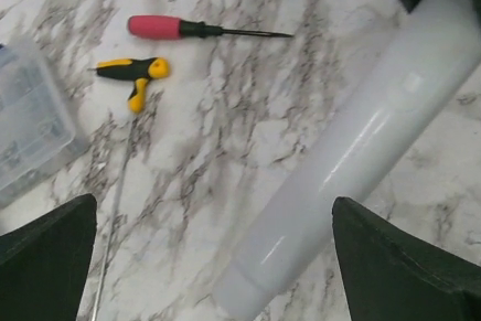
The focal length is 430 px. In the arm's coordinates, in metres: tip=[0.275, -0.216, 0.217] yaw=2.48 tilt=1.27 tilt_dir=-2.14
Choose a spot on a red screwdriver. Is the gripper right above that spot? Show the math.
Red screwdriver: at (198, 28)
Going straight down, the gripper lands at: (248, 234)
Error right in the picture ~ -0.080 m
Error up in the picture ~ 0.225 m
Picture right, in the arm's axes = (cos(yaw), sin(yaw)) = (cos(2.48), sin(2.48)) = (-0.789, 0.614)
Picture up, in the arm's axes = (-sin(yaw), cos(yaw)) = (-0.614, -0.789)
Move = error right * picture right + error up * picture up = -0.080 * (-0.789, 0.614) + 0.225 * (-0.614, -0.789) = (-0.075, -0.227) m
Goal = tip + move = (0.275, -0.216) + (-0.075, -0.227) = (0.200, -0.443) m
Distance to move = sqrt((-0.075)**2 + (-0.227)**2) = 0.239 m
Lined up (within 0.02 m)? 0.239 >= 0.02, so no
